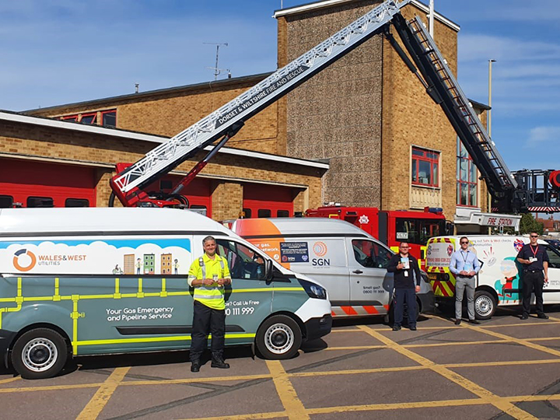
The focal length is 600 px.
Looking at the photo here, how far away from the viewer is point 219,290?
796cm

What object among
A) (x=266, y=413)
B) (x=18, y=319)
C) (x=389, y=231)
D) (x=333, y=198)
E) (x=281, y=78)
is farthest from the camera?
(x=333, y=198)

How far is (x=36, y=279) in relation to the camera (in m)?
7.66

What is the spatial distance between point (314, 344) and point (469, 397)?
11.6ft

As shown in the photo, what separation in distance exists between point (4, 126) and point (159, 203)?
4728 mm

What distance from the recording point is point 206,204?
2098 cm

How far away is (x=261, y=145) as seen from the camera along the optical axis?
92.4ft

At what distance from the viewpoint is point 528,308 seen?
40.7 feet

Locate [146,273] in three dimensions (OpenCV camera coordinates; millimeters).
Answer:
(-1774, 843, 8069)

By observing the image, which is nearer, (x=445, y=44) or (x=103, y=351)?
(x=103, y=351)

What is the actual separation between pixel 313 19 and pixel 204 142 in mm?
14109

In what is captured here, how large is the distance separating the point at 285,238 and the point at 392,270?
209cm

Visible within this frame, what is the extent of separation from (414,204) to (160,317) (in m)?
19.3

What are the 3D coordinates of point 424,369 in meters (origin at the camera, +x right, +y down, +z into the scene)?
(1.89, 2.09, 7.86)

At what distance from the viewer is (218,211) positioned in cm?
2096

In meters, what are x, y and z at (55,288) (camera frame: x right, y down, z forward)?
(-2.84, 0.99, 7.72)

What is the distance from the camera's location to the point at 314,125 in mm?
26455

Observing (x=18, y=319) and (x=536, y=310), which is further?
(x=536, y=310)

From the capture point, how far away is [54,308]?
7662 millimetres

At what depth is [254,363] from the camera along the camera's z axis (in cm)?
835

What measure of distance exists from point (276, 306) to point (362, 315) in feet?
11.9

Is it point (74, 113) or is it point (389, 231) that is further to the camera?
point (74, 113)

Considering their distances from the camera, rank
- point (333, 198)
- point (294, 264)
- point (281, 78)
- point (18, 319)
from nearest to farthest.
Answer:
point (18, 319)
point (294, 264)
point (281, 78)
point (333, 198)
